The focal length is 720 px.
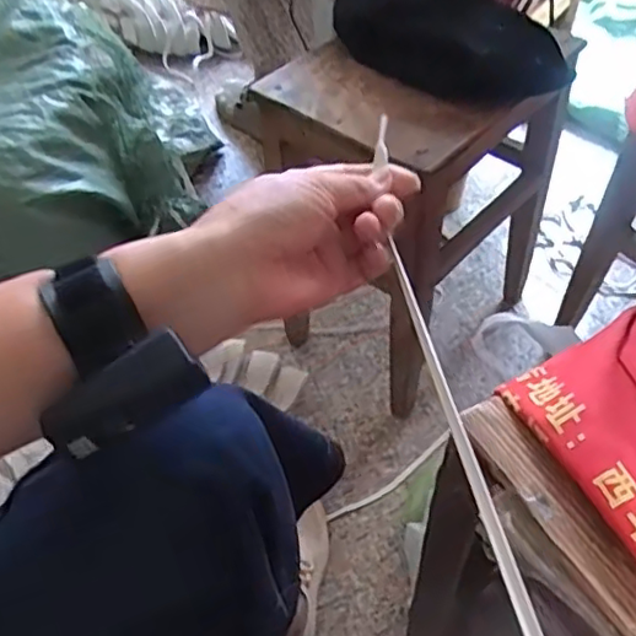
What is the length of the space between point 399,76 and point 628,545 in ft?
1.84

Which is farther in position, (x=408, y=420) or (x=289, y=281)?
(x=408, y=420)

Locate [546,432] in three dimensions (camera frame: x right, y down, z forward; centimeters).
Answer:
(13.3, 6.7, 40.8)

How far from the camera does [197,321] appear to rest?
0.36 metres

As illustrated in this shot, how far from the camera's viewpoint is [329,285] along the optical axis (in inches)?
15.55

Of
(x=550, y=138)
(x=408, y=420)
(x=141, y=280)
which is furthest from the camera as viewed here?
(x=408, y=420)

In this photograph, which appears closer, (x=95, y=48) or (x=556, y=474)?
(x=556, y=474)

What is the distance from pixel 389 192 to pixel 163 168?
0.73 metres

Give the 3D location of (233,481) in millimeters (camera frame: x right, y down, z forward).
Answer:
(-46, 91, 403)

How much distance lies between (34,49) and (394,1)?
0.57 m

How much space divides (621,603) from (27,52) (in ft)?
3.35

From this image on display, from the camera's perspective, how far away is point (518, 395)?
1.428 feet

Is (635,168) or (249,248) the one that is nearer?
(249,248)

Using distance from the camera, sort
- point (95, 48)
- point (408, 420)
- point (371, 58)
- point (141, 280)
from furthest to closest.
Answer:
point (95, 48)
point (408, 420)
point (371, 58)
point (141, 280)

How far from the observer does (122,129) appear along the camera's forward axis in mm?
1067

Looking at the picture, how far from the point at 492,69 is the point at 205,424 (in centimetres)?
52.5

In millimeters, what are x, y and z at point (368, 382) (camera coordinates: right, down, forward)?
(73, 91, 1014)

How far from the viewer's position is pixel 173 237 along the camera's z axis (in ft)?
1.15

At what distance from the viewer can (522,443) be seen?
16.63 inches

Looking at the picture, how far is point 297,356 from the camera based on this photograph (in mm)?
1066

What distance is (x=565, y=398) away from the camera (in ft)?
1.36

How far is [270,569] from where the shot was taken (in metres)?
0.42

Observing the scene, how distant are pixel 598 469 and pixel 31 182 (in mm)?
801
